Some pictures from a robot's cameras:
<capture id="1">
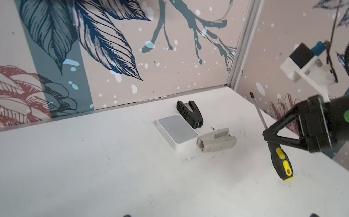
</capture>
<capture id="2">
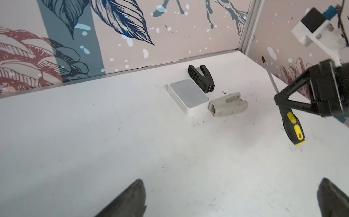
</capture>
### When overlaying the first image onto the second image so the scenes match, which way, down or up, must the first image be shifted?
Up.

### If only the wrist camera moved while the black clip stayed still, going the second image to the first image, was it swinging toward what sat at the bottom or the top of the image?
The top.

